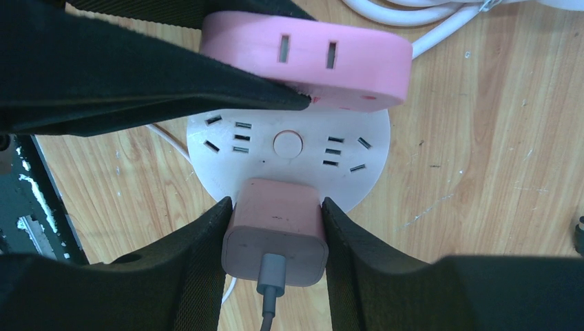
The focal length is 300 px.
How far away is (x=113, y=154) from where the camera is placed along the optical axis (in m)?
0.18

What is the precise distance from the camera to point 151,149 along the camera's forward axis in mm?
179

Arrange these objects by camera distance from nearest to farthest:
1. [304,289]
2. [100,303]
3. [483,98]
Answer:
[100,303], [483,98], [304,289]

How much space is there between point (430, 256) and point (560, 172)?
95 millimetres

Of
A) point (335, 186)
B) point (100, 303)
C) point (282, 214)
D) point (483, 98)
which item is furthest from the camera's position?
point (483, 98)

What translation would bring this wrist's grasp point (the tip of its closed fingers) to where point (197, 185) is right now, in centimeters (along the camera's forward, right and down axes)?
(3.8, -5.2, -0.6)

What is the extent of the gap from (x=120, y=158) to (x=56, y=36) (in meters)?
0.15

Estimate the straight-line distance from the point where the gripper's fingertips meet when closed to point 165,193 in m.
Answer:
0.08

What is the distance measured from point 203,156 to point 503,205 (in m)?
0.19

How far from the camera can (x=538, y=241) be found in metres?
0.20

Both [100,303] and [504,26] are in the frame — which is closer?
[100,303]

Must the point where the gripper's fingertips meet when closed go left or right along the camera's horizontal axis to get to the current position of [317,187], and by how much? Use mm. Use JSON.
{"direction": "right", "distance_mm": 19}

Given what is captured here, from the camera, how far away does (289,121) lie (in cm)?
13.1

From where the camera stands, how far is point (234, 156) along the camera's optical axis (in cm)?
13.8

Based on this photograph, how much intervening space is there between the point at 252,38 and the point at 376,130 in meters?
0.08

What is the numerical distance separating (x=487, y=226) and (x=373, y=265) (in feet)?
0.58

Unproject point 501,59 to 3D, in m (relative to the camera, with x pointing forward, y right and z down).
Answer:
(0.156, 0.113, -0.056)

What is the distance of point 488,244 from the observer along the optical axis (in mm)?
203

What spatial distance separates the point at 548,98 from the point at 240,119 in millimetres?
171

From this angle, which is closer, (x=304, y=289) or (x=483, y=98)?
(x=483, y=98)

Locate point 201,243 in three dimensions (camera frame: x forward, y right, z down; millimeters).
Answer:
(88, -26, 24)

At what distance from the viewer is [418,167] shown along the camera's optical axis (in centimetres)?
18.1

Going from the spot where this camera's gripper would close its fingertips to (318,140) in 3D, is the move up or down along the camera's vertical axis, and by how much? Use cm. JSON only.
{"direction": "up", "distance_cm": 3.0}

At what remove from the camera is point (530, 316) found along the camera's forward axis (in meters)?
0.03

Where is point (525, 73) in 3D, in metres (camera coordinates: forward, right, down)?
(0.159, 0.128, -0.049)

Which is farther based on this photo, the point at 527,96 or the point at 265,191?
the point at 527,96

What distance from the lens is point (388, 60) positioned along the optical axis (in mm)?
79
